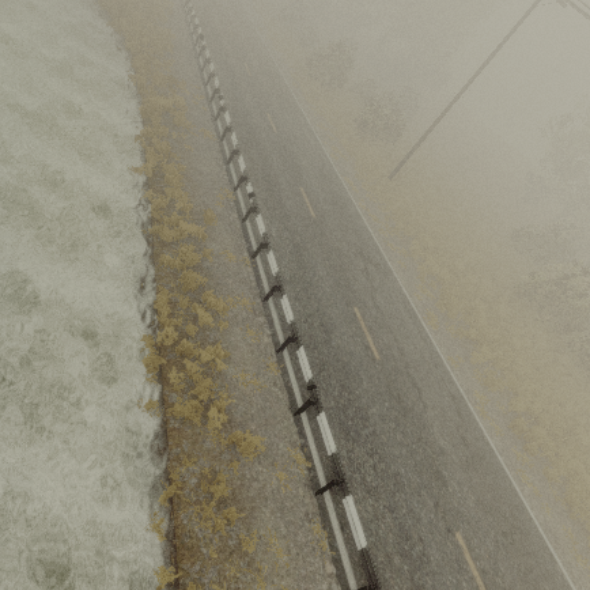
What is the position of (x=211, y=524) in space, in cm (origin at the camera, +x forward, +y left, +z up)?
(908, 174, -464)

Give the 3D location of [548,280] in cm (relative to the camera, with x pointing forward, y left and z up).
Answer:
(2514, -1354, 89)

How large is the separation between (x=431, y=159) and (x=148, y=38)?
23643mm

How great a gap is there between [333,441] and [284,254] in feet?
24.9

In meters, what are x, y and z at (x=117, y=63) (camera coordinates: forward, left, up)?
(21.36, 9.39, 12.29)

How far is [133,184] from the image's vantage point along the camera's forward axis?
51.5 ft

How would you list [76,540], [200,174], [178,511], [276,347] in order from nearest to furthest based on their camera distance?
[76,540]
[178,511]
[276,347]
[200,174]

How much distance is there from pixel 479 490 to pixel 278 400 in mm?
6540

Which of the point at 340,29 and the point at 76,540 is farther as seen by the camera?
the point at 340,29

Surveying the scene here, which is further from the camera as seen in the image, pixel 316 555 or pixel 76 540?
pixel 316 555

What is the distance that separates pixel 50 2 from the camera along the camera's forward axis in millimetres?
22576

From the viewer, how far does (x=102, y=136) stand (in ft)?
55.1

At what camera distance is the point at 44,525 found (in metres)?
8.10

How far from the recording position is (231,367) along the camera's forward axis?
12.1 meters

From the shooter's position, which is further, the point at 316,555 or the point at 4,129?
the point at 4,129

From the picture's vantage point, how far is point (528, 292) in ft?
86.8

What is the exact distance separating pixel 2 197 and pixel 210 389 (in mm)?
8721

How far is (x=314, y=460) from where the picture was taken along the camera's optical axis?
1141cm

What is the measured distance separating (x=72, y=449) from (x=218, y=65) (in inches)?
997

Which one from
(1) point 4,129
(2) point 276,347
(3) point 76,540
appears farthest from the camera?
(1) point 4,129
